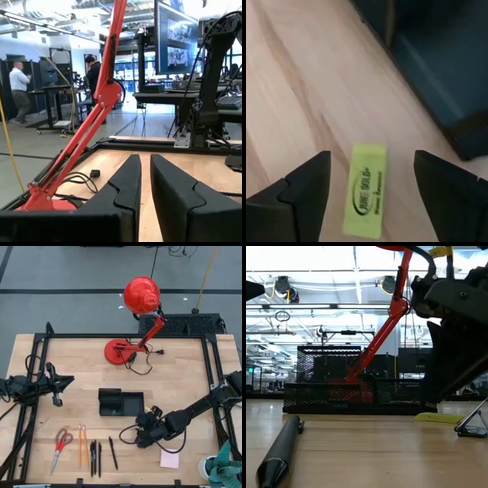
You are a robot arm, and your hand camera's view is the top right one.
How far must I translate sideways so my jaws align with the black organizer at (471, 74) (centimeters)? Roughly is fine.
right 6cm

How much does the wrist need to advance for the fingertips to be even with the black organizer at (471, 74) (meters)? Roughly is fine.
roughly 0.04m

